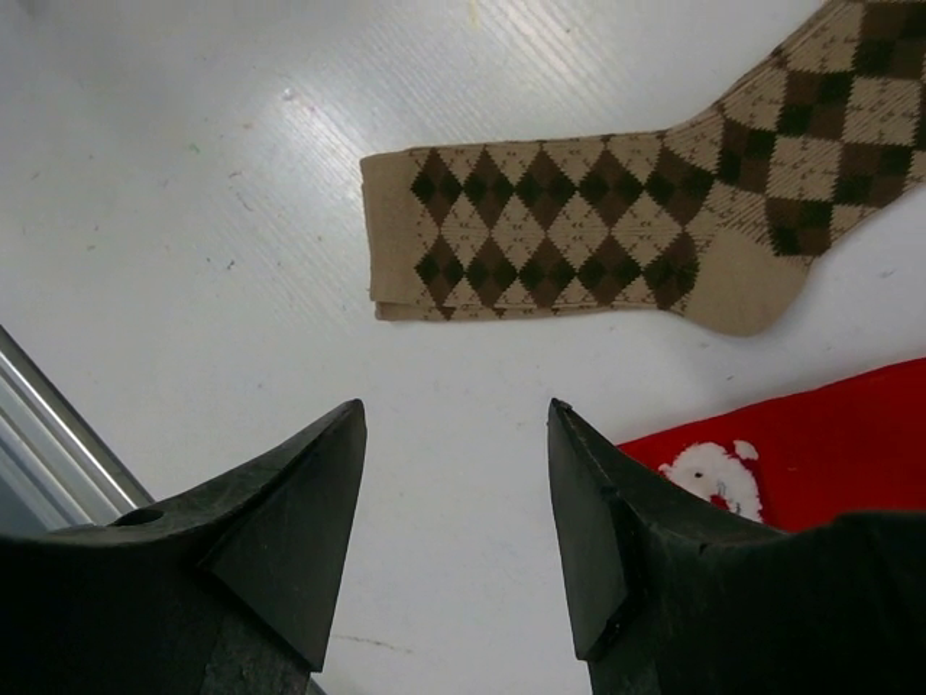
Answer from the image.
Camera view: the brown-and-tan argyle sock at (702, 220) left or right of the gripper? right
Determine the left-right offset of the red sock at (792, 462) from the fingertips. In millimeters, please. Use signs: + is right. +150
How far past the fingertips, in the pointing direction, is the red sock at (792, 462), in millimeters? 43
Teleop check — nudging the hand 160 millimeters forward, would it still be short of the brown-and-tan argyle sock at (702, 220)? No.
